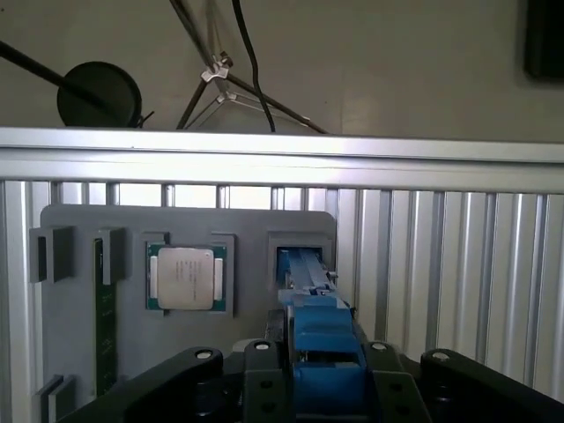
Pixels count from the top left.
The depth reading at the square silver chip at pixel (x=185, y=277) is 233 mm.
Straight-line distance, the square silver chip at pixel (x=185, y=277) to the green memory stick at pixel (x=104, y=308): 57 mm.
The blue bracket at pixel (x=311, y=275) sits 175 mm from the camera.
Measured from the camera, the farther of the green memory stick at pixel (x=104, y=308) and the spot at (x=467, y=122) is the spot at (x=467, y=122).
